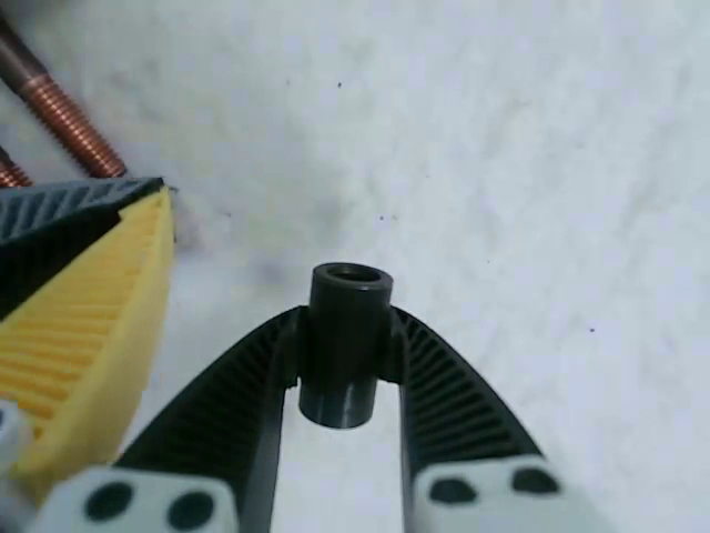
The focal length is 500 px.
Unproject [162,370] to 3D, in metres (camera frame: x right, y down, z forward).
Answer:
(-0.064, 0.033, 0.160)

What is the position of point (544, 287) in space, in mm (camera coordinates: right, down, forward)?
(56, 6, 156)

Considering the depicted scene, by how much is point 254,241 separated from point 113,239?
0.163 ft

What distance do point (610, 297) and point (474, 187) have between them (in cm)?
5.7

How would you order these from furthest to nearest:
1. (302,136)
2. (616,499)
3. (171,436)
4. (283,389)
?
(616,499), (302,136), (283,389), (171,436)

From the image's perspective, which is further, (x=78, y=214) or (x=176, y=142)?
(x=176, y=142)

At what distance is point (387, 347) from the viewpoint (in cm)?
12.4

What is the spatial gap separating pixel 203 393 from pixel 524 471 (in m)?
0.060

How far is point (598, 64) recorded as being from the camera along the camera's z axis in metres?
0.139

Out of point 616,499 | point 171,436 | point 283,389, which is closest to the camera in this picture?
point 171,436

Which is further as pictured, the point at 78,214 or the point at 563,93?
the point at 563,93

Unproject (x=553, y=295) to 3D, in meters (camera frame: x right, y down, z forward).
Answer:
(0.059, 0.009, 0.157)

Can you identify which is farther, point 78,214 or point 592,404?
point 592,404

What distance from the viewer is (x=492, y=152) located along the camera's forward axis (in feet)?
0.474

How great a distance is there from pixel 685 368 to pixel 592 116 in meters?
0.089

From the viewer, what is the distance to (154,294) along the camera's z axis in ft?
0.324

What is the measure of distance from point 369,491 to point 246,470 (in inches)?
4.32

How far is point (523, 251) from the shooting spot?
153mm

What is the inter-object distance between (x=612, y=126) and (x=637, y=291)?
52mm

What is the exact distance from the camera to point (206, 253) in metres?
0.149

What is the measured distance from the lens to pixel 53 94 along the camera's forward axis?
126 mm

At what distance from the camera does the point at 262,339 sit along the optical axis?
0.381 ft

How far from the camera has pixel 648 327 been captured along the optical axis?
161mm
